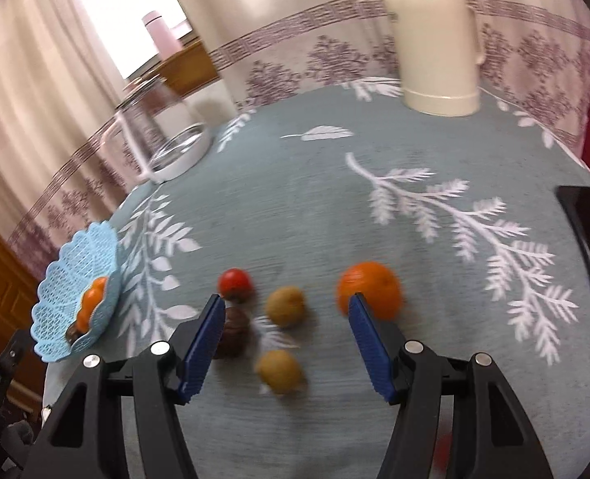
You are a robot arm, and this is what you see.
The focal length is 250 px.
- the tablecloth @ (330, 193) vs the spot at (410, 241) nearer: The spot at (410, 241)
- distance camera to the spot at (301, 264): 19.9 cm
- farther one between the spot at (150, 201) and the spot at (282, 299): The spot at (150, 201)
- the spot at (251, 357) depth: 16.0 cm
- the spot at (230, 130) camera range: 45.9 cm
- estimated depth of the spot at (129, 419): 14.1 cm
